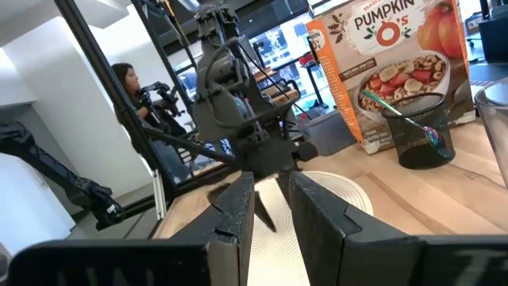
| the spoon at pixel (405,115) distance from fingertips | 14 in |
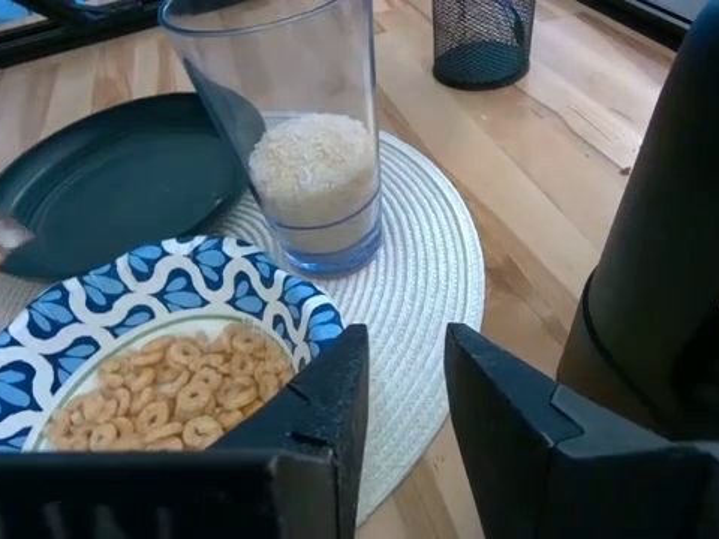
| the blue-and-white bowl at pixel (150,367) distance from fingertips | 7 in |
